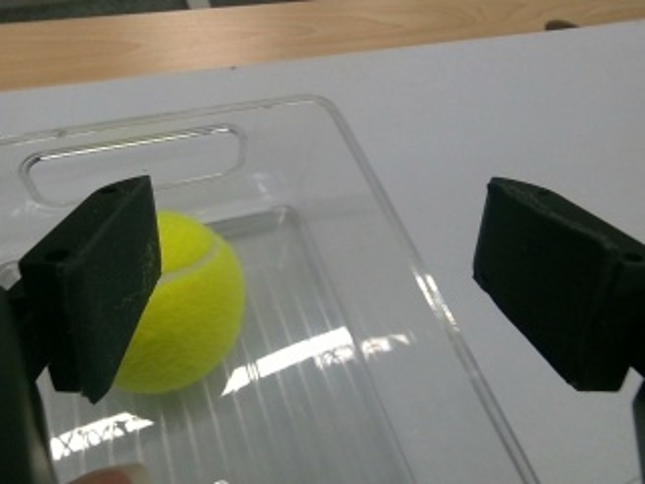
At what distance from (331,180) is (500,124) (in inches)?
5.60

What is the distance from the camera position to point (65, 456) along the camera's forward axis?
6.32 inches

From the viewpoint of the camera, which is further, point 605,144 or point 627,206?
point 605,144

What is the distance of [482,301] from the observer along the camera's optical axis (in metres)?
0.236

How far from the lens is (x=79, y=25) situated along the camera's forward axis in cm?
32.3

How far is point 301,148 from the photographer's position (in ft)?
0.873

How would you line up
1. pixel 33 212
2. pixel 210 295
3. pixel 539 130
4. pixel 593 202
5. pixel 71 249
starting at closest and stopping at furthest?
pixel 71 249 → pixel 210 295 → pixel 33 212 → pixel 593 202 → pixel 539 130

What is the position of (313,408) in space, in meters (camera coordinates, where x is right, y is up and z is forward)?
(-0.004, -0.072, 0.190)

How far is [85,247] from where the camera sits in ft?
0.235

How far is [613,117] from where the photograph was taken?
1.143 ft

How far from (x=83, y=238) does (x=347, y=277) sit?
0.164 metres

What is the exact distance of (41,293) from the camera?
68 mm

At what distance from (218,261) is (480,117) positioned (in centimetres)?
23.7

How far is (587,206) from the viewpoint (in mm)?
290

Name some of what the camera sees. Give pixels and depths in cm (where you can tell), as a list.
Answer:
- clear plastic tray (388,303)
- fuzzy felt tennis ball (186,303): 15.0 cm

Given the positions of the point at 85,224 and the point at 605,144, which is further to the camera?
the point at 605,144

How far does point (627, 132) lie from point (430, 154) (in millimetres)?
170

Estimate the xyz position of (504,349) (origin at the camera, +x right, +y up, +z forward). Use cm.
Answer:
(9.0, -5.3, 22.3)
